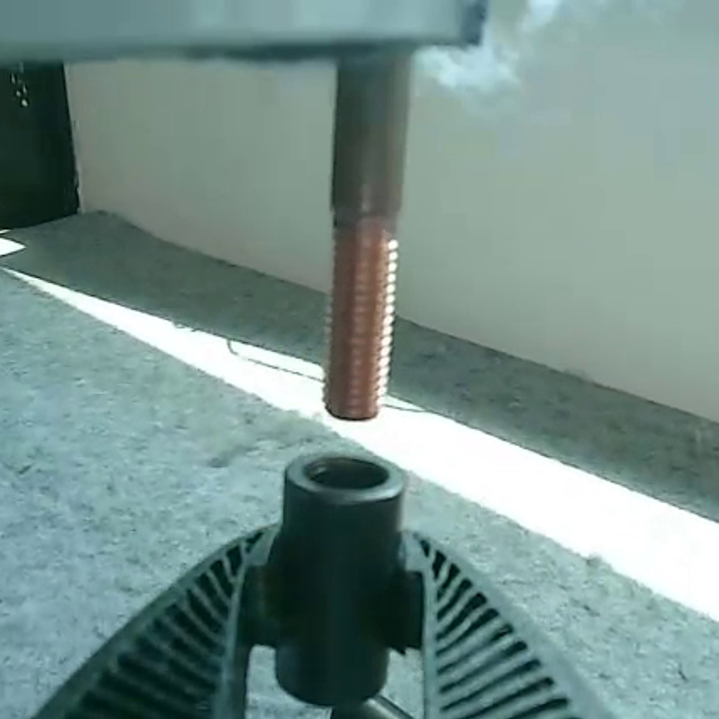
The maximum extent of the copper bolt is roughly 4.9 centimeters.
